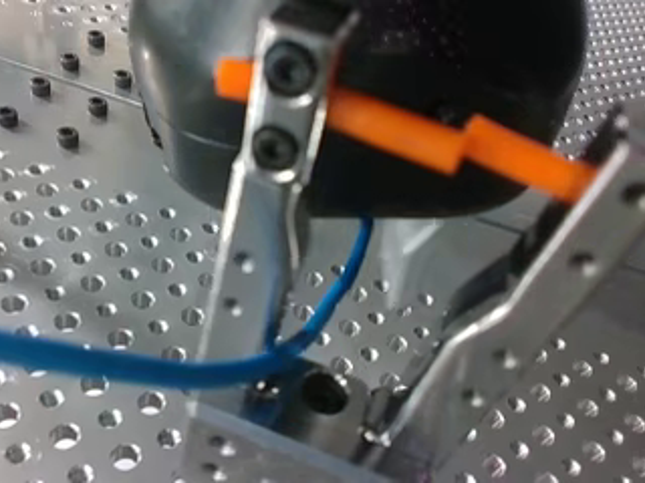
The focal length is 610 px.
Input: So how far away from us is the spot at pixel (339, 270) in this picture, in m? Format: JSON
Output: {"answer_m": 0.27}
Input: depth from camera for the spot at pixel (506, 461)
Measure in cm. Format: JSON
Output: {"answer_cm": 22}
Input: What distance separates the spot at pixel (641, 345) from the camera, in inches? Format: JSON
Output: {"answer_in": 11}
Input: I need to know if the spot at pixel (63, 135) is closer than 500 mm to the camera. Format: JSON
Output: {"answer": true}
